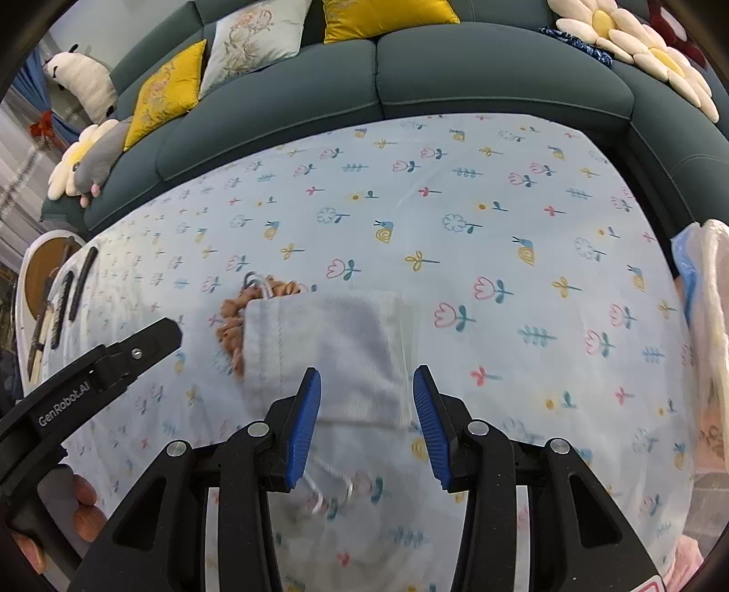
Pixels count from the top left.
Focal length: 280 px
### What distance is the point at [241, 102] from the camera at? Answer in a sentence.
The depth is 543 mm.

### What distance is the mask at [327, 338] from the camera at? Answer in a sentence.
The depth is 154 mm.

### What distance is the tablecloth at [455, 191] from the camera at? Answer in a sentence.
The depth is 193 mm.

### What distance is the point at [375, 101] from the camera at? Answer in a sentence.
The depth is 506 mm.

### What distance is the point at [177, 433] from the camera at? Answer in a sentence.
The depth is 169 mm.

